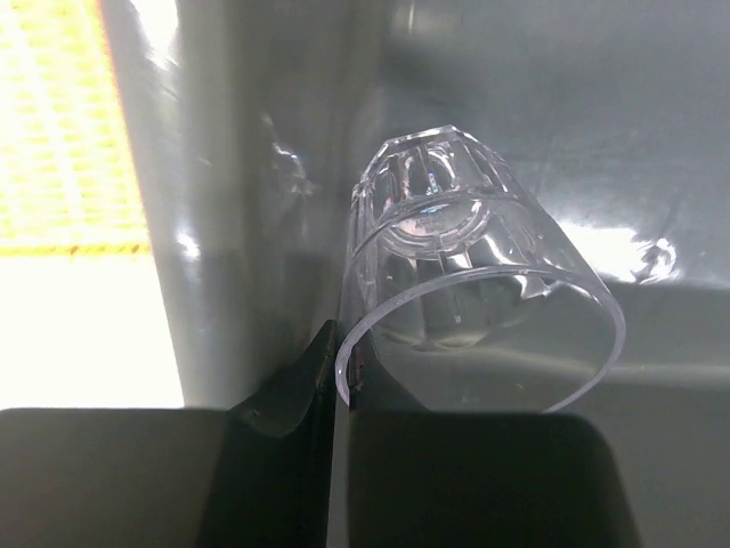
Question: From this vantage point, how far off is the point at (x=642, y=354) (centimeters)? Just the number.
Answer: 26.9

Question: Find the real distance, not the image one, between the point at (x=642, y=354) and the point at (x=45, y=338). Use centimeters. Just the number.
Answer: 37.9

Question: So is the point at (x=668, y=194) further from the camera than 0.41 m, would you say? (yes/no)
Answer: No.

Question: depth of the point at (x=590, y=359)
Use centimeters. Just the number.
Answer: 26.3

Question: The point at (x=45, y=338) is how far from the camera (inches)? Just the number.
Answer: 11.5

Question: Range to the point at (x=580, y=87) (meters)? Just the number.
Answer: 0.191

